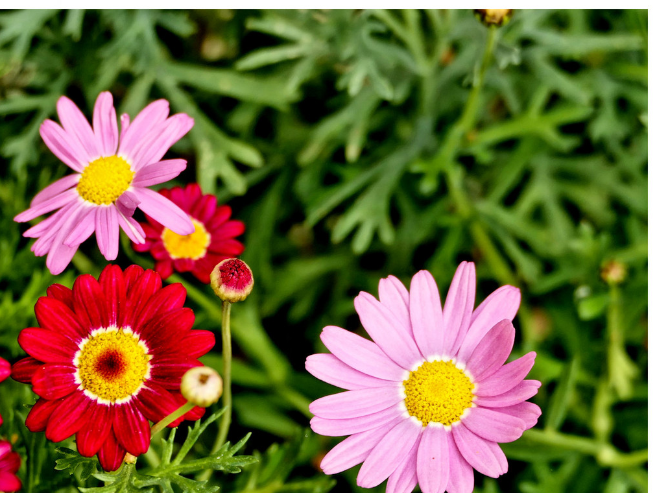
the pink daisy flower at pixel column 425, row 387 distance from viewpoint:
23.0 cm
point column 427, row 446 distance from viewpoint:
22.9 cm
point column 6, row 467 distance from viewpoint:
21.2 cm
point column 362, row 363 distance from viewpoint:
22.9 cm
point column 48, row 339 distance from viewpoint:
22.6 cm
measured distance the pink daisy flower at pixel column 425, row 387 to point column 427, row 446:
1.2 cm
